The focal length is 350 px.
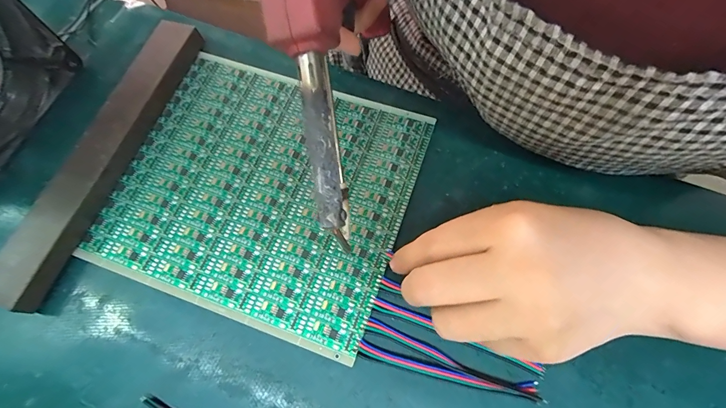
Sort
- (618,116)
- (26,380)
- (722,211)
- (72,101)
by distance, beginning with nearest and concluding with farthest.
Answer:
(618,116) < (26,380) < (722,211) < (72,101)

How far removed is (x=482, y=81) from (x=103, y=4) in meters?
0.31

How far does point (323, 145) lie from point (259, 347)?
11.9 cm

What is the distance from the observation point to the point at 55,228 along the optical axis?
0.672 ft

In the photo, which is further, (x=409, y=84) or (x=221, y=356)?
(x=409, y=84)

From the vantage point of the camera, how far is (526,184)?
0.741 feet

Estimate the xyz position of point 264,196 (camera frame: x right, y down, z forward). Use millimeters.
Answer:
(-64, -5, 227)

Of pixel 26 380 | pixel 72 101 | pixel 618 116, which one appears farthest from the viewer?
pixel 72 101

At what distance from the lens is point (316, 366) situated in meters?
0.19

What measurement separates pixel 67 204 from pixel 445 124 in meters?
0.24

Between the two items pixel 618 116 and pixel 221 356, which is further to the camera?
pixel 221 356

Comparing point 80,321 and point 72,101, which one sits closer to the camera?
point 80,321

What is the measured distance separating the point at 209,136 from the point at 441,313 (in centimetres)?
19.2

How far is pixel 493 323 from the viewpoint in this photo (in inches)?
5.68

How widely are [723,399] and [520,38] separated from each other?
0.21 m

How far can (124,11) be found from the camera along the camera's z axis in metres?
0.28

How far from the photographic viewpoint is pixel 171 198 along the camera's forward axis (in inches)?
8.94

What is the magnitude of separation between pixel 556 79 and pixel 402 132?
111 millimetres

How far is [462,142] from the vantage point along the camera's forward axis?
24.0 centimetres

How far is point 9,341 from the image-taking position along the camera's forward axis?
0.20 m

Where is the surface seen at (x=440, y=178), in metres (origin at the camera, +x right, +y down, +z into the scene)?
(0.051, -0.017, 0.230)

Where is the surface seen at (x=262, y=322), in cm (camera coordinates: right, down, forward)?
(-5.7, 6.8, 20.0)

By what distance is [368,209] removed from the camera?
0.22 m
